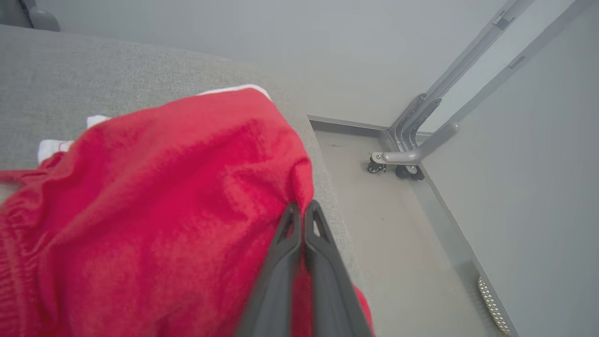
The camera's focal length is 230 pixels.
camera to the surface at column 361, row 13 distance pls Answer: 498 millimetres
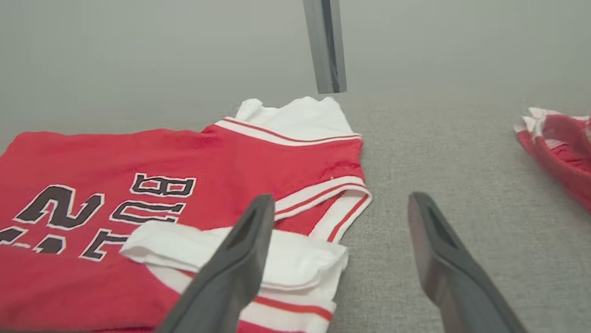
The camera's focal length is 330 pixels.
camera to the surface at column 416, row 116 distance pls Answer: 338 millimetres
